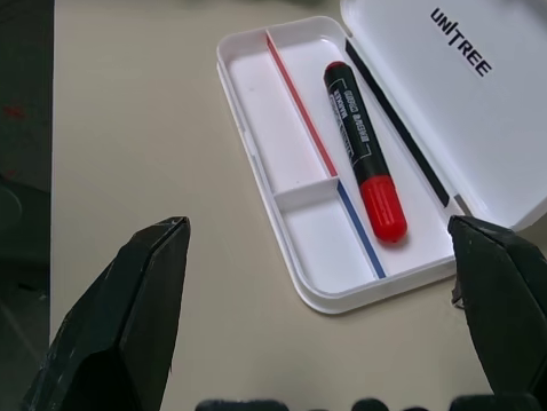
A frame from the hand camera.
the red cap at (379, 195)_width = 15 millimeters
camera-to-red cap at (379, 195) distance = 221 millimeters
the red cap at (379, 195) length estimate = 34 millimeters
